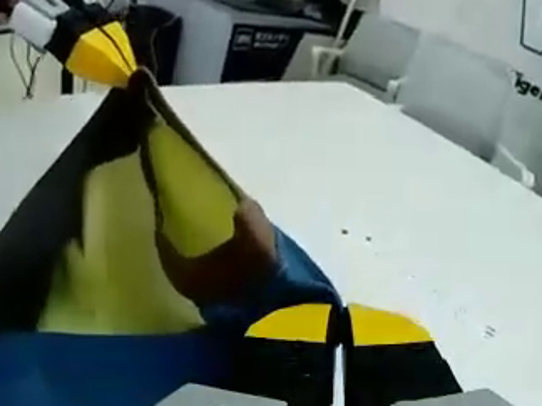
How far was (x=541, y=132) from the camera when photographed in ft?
6.376

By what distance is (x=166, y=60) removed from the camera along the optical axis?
2.439 metres

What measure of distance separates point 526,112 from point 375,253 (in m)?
2.368

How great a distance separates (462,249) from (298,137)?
1.182 feet

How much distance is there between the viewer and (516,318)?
37.8 centimetres

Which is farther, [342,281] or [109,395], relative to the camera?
[342,281]

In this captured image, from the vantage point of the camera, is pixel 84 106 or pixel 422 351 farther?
pixel 84 106

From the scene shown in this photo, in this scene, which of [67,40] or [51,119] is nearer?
[67,40]

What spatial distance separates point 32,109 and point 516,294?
817 millimetres

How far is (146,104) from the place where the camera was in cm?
19.7

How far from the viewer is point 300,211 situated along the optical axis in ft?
1.574

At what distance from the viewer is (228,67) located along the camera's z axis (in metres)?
2.199

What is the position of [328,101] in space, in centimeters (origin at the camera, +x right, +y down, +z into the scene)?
(15.0, -26.8, 89.7)

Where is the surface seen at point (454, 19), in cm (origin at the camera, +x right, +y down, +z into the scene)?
(139.2, -139.4, 218.5)

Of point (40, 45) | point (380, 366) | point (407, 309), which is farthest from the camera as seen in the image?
point (407, 309)

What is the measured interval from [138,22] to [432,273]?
269.8 centimetres

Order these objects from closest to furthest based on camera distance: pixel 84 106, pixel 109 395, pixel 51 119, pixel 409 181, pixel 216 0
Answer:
pixel 109 395, pixel 51 119, pixel 84 106, pixel 409 181, pixel 216 0

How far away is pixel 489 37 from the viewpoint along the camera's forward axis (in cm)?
202.7

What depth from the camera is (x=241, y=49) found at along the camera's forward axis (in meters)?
2.156

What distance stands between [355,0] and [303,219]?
96.40 inches

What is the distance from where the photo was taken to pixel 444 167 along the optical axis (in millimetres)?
723

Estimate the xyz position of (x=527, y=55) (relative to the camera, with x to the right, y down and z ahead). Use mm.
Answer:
(1800, -987, 1852)

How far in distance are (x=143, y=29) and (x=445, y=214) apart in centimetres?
251.9
